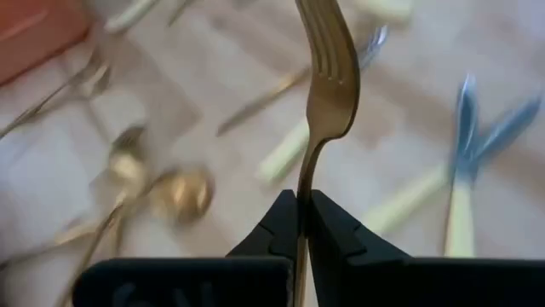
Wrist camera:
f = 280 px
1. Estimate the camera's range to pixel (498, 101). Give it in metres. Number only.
0.237
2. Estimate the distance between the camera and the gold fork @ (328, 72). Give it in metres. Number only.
0.084
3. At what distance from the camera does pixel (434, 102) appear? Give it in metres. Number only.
0.248
